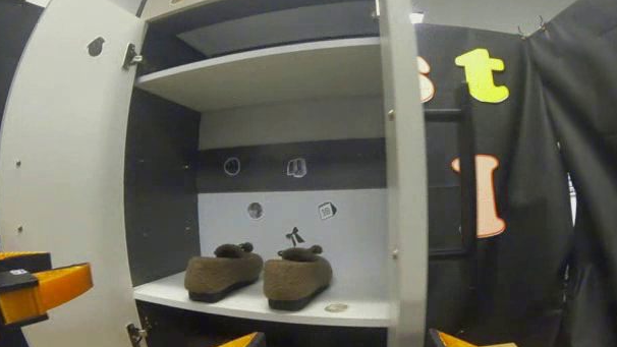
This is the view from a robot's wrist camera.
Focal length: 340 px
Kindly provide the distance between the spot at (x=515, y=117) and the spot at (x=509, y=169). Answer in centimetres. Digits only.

23.5

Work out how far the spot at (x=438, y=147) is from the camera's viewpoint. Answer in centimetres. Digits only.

103.1

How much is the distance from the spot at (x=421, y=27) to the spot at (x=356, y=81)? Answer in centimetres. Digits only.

80.9

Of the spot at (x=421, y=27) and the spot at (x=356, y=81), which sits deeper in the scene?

spot at (x=421, y=27)

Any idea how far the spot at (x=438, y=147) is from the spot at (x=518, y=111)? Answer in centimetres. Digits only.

38.5

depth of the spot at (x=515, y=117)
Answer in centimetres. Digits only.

101.3

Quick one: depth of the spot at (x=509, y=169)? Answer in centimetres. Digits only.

98.4

